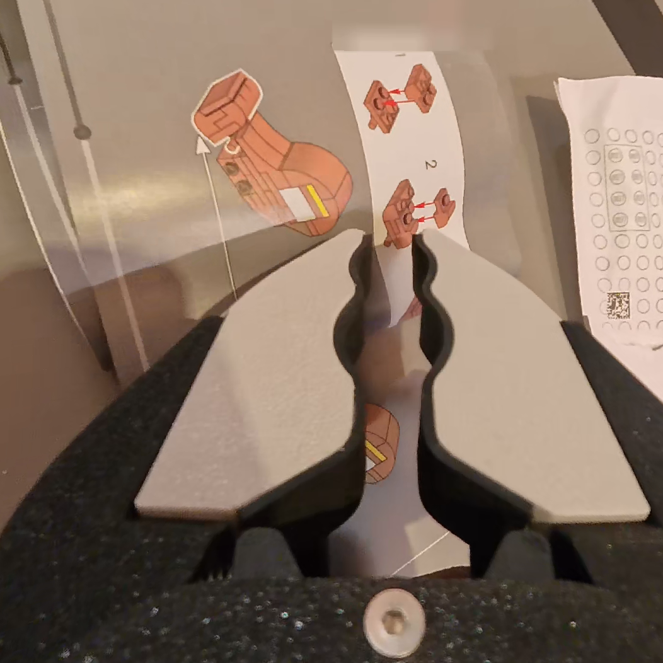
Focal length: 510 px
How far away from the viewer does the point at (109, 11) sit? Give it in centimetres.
11.7 centimetres
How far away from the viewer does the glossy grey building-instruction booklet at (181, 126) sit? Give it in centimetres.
12.2 centimetres
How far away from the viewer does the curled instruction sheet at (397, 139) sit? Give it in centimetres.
13.9 centimetres
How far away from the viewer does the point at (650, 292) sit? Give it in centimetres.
19.3 centimetres
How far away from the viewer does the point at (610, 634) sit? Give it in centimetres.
5.0 centimetres
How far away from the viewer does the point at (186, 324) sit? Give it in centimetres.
13.0 centimetres
